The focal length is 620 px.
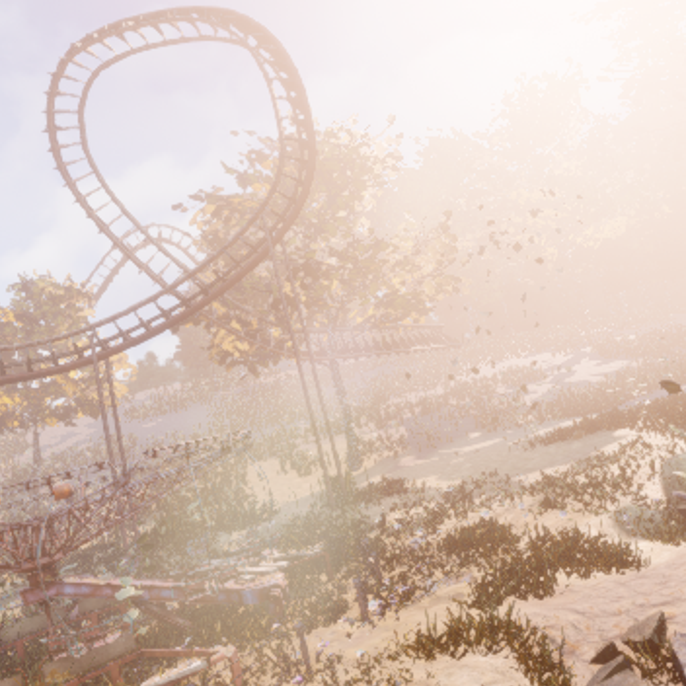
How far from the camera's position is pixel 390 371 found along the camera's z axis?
77913 millimetres

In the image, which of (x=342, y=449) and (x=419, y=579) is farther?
(x=342, y=449)

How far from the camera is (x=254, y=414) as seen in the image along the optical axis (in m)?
58.7

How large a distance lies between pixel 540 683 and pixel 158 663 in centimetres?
787

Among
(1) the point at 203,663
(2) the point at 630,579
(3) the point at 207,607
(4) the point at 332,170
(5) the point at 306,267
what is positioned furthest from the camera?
(4) the point at 332,170

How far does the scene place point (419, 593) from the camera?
41.4ft

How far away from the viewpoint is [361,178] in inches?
1447

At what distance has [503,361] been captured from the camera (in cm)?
6182

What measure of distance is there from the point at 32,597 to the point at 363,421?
35.2 m

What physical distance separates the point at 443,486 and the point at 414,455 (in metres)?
12.4

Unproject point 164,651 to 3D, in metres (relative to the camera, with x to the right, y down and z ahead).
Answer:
(-3.03, 5.25, 11.72)

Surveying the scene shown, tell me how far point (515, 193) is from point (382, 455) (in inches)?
1177

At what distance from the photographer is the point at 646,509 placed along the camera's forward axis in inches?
539

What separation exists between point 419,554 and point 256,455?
1130 inches

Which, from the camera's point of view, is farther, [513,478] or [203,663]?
[513,478]

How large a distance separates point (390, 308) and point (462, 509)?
17.3 metres

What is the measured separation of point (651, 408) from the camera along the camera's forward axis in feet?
81.0

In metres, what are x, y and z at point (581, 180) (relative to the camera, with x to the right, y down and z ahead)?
(22.57, -15.45, 56.04)

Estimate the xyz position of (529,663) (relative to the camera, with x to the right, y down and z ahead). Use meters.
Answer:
(2.43, 4.07, 8.43)

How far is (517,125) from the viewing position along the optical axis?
5941 centimetres

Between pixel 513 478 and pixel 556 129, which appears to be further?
pixel 556 129

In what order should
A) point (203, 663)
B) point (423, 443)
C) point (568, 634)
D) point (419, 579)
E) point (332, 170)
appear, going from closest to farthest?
point (568, 634) < point (203, 663) < point (419, 579) < point (332, 170) < point (423, 443)

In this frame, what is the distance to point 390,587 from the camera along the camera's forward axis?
13.0 metres
